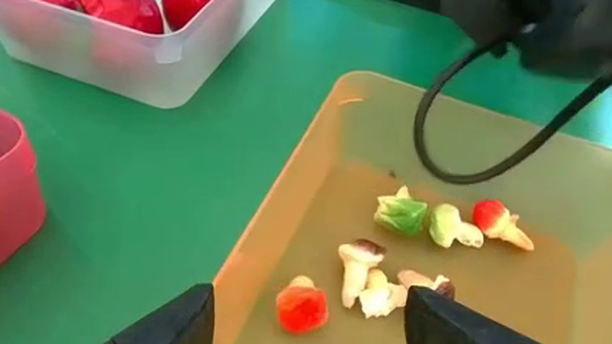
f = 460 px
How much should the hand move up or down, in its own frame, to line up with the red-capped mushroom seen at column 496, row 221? 36 mm down
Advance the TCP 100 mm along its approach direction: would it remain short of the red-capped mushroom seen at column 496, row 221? yes
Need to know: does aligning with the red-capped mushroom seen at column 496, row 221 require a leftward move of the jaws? no
